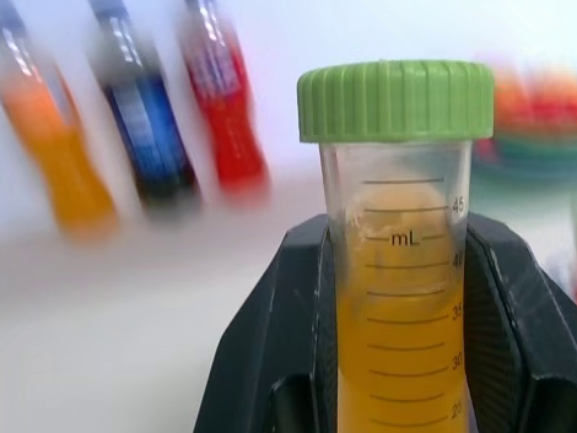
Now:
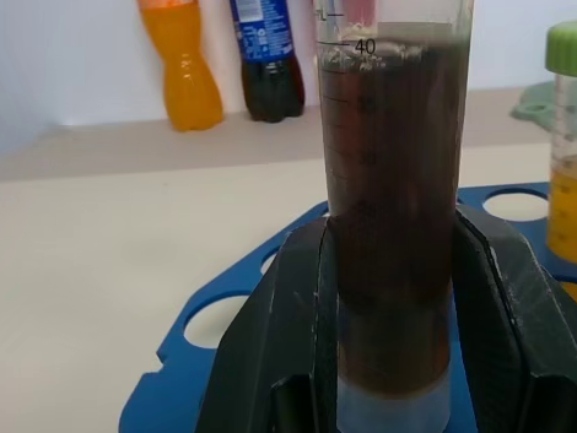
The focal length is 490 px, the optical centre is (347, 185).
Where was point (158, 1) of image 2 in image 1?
[39, 126]
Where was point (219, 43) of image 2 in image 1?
[104, 151]
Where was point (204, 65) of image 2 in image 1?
[94, 177]
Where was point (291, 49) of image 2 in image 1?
[183, 153]
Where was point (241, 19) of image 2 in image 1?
[130, 134]
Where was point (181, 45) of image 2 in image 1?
[68, 164]
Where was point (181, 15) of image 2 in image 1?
[65, 136]
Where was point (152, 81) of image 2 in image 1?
[35, 194]
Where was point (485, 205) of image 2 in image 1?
hidden
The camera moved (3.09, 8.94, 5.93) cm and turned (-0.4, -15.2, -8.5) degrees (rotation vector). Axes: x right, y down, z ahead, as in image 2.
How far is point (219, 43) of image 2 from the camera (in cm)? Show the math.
Match in image 1: (104, 151)
Lens distortion: small
Without the rotation = (104, 151) rotated by (0.4, 15.2, 8.5) degrees = (257, 127)
Shift in y = 127 - 43 = 84 px
Pixels from centre = 127 - 185 = -58 px
Depth = (focal length * move down - pixels from centre * move ahead) / shift = (490 * 8.94 - (-58) * 5.93) / 84 = (4380.6 - (-343.94)) / 84 = 4724.54 / 84 = 56.2 cm
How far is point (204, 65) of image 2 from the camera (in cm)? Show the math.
Match in image 1: (94, 177)
Lens distortion: small
Without the rotation = (94, 177) rotated by (0.4, 15.2, 8.5) degrees = (245, 150)
Shift in y = 150 - 65 = 85 px
Pixels from centre = 150 - 185 = -35 px
Depth = (focal length * move down - pixels from centre * move ahead) / shift = (490 * 8.94 - (-35) * 5.93) / 85 = (4380.6 - (-207.55)) / 85 = 4588.15 / 85 = 54.0 cm
